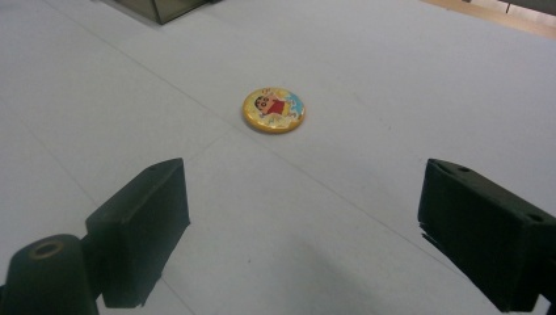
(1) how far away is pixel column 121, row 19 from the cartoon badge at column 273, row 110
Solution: 21.2 cm
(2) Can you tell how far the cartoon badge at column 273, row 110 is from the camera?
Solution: 19.8 cm
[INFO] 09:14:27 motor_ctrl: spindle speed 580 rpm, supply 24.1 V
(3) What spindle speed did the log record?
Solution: 580 rpm
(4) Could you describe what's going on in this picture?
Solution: A small round yellow badge with a cartoon character in red lies on a pale surface marked with thin lines. Two dark gripper fingers reach in from the lower left and right, open on either side of the view. Part of a dark-edged object shows at the top left.
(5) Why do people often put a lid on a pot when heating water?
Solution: A lid traps heat and steam, so the water boils faster and uses less energy.
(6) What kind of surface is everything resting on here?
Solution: A smooth, pale grey-white surface
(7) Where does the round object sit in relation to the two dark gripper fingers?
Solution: It lies on the pale surface, beyond the two fingers and between them from left to right.
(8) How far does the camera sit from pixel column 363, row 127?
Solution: 20.3 cm
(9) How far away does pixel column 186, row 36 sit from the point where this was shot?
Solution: 27.1 cm
